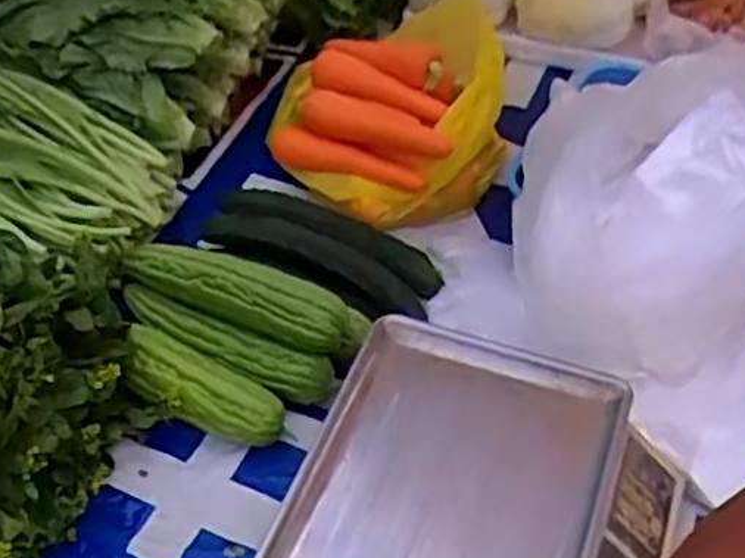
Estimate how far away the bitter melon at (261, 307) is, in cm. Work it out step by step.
Opposite edges: (134, 249), (364, 340)
Actual size ≈ 26.7 cm
Size in pixels = √((364 - 134)² + (340 - 249)²) = 247 px
Focal length ≈ 840 px
Distance = focal length · actual size / size in pixels = 840 · 26.7 / 247 = 90.8 cm
